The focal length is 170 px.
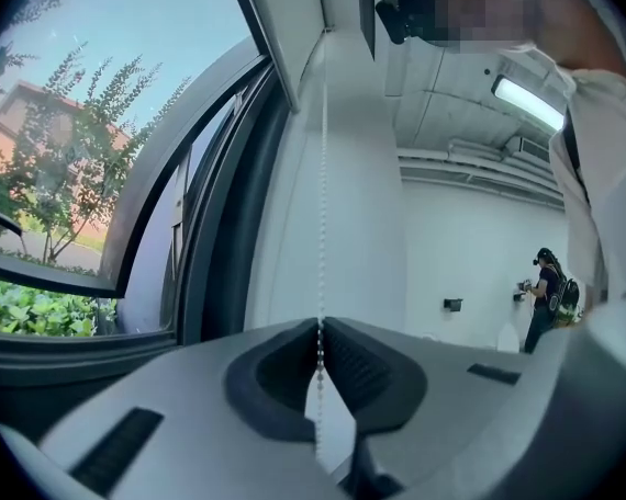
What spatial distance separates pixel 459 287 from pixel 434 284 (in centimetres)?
34.6

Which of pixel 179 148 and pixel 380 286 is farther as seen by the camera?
pixel 179 148

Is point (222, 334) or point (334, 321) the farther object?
point (222, 334)

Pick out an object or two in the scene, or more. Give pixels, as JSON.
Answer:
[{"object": "person", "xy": [546, 294]}]

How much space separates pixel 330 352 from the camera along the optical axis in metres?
0.099

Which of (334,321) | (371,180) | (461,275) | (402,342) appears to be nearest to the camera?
(402,342)

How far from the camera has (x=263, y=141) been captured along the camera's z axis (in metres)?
0.269

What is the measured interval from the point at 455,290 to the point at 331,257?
83.06 inches

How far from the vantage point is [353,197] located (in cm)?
25.0

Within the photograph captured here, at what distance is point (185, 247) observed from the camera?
190 mm

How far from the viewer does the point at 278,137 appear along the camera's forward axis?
0.294m

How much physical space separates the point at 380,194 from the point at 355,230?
0.074 metres

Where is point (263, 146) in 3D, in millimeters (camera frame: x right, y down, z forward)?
(-94, -192, 267)

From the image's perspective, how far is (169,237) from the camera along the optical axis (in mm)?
255

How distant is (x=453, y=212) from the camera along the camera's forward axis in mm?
1701

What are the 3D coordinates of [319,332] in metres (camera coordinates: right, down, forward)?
(0.004, 0.055, 0.104)

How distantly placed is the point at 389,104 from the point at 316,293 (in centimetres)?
197.3

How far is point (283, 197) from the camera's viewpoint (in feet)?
0.902
